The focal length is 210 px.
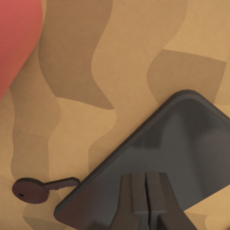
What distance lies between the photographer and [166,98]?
114 millimetres

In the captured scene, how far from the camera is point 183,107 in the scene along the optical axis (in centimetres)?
10.7

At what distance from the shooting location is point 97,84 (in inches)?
4.49

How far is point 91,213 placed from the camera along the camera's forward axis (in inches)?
6.59

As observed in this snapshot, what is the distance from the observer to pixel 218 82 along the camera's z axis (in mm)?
106

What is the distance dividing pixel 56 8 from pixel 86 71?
3.0 cm

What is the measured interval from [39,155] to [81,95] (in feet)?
0.192

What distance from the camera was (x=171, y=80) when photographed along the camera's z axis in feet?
0.355

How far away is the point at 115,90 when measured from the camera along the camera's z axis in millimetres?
115

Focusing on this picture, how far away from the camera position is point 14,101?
0.125 meters

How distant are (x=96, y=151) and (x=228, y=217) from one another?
0.403ft

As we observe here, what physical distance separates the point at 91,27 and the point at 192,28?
4.5cm

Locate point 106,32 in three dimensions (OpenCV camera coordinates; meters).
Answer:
(-0.004, -0.038, 0.098)

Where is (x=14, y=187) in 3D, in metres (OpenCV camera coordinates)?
(-0.075, 0.055, 0.166)

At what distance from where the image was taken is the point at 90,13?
95mm

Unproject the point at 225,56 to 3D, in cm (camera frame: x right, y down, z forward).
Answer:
(5.2, -2.8, 9.9)
